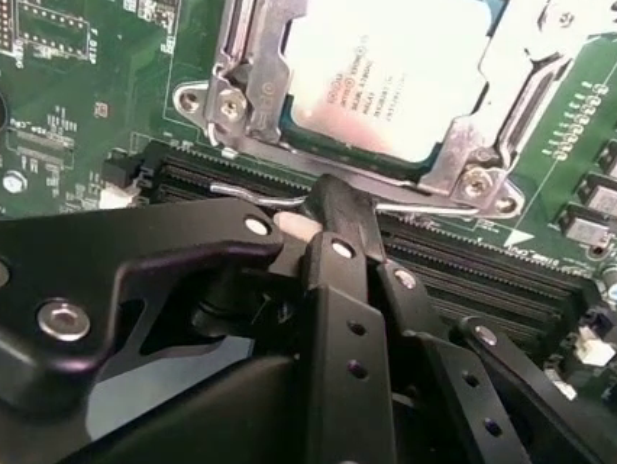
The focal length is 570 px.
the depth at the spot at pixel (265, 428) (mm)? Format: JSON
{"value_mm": 74}
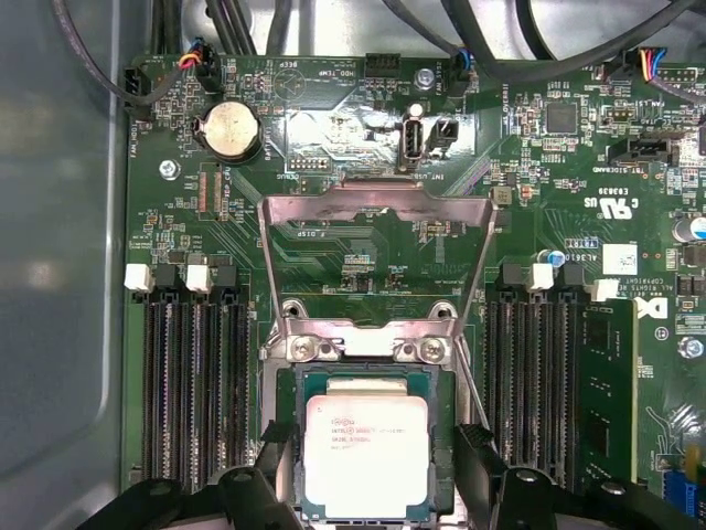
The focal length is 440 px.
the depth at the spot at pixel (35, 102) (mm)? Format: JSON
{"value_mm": 120}
